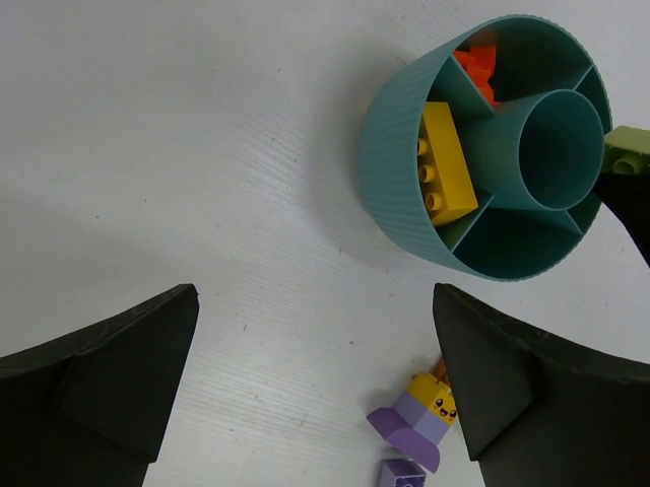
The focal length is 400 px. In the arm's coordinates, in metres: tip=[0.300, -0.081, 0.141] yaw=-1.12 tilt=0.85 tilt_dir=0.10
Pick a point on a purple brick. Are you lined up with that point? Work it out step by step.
Purple brick: at (398, 472)
Spot straight below the gripper: (248, 254)
Offset right in the picture ≈ 0.116 m
Offset up in the picture ≈ -0.186 m
Picture right, in the arm's axes = (cos(yaw), sin(yaw)) = (cos(-1.12), sin(-1.12)) = (0.436, -0.900)
Picture up, in the arm's axes = (-sin(yaw), cos(yaw)) = (0.900, 0.436)
Move = offset right · picture right + offset up · picture up = 0.116 · (0.436, -0.900) + (-0.186) · (0.900, 0.436) = (-0.117, -0.185) m
New position = tip + move = (0.300, -0.081) + (-0.117, -0.185) = (0.183, -0.266) m
Distance to move = √((-0.117)² + (-0.185)²) = 0.219 m
Lined up (within 0.02 m)? 0.219 ≥ 0.02, so no
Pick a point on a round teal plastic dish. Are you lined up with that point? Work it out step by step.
Round teal plastic dish: at (533, 147)
Spot straight below the gripper: (248, 254)
Offset right in the picture ≈ 0.166 m
Offset up in the picture ≈ 0.068 m
Picture right, in the arm's axes = (cos(yaw), sin(yaw)) = (cos(-1.12), sin(-1.12)) = (0.436, -0.900)
Picture up, in the arm's axes = (-sin(yaw), cos(yaw)) = (0.900, 0.436)
Move = offset right · picture right + offset up · picture up = 0.166 · (0.436, -0.900) + 0.068 · (0.900, 0.436) = (0.134, -0.120) m
New position = tip + move = (0.300, -0.081) + (0.134, -0.120) = (0.434, -0.201) m
Distance to move = √(0.134² + (-0.120)²) = 0.180 m
Lined up (within 0.02 m)? 0.180 ≥ 0.02, so no
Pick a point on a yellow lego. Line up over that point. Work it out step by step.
Yellow lego: at (448, 190)
Spot straight below the gripper: (248, 254)
Offset right in the picture ≈ 0.086 m
Offset up in the picture ≈ 0.040 m
Picture right, in the arm's axes = (cos(yaw), sin(yaw)) = (cos(-1.12), sin(-1.12)) = (0.436, -0.900)
Picture up, in the arm's axes = (-sin(yaw), cos(yaw)) = (0.900, 0.436)
Move = offset right · picture right + offset up · picture up = 0.086 · (0.436, -0.900) + 0.040 · (0.900, 0.436) = (0.073, -0.060) m
New position = tip + move = (0.300, -0.081) + (0.073, -0.060) = (0.373, -0.141) m
Distance to move = √(0.073² + (-0.060)²) = 0.094 m
Lined up before moving (within 0.02 m)? 0.094 ≥ 0.02, so no
